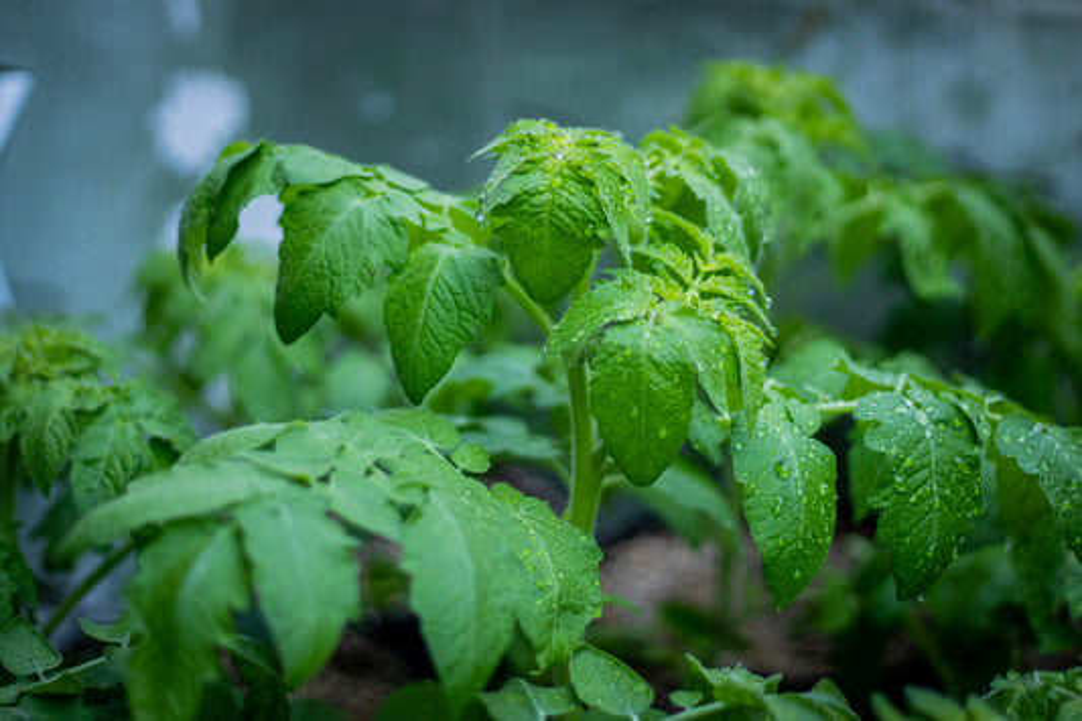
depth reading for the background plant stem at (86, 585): 438 mm
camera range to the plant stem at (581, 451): 401 mm
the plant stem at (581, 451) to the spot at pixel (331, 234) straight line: 121 mm
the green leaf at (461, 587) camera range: 296 mm
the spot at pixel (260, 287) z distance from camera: 601 mm
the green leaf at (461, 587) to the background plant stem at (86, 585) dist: 219 mm
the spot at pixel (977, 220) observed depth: 608 mm
